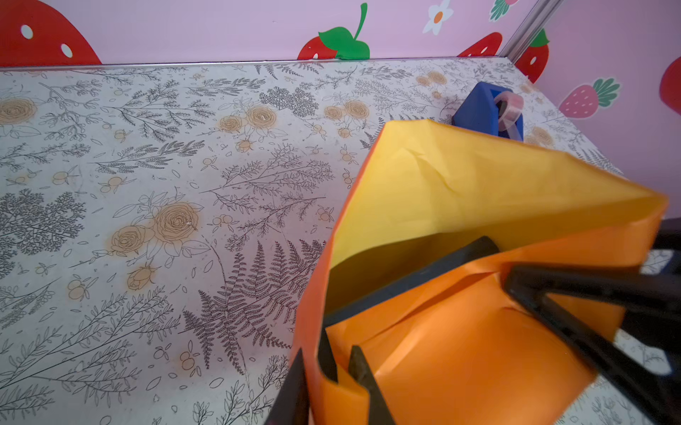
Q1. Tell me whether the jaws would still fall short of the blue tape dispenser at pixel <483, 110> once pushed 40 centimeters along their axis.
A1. No

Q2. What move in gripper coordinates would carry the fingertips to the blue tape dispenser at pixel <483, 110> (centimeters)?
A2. 20.9 centimeters to the right, 6.7 centimeters up, 29.6 centimeters forward

